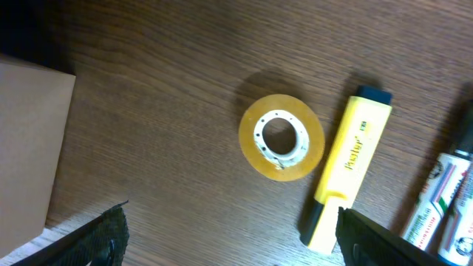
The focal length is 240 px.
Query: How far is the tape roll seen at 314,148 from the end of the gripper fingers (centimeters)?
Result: 8.3 cm from the fingertips.
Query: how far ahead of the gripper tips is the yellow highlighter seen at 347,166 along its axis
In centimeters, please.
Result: The yellow highlighter seen at 347,166: 6.4 cm.
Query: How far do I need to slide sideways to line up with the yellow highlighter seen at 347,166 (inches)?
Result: 3.0 in to the right, approximately.
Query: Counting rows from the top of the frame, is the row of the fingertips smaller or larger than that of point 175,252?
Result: The row number is smaller for the fingertips.
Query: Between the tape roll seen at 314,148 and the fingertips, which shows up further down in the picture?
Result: The fingertips are further down in the picture.
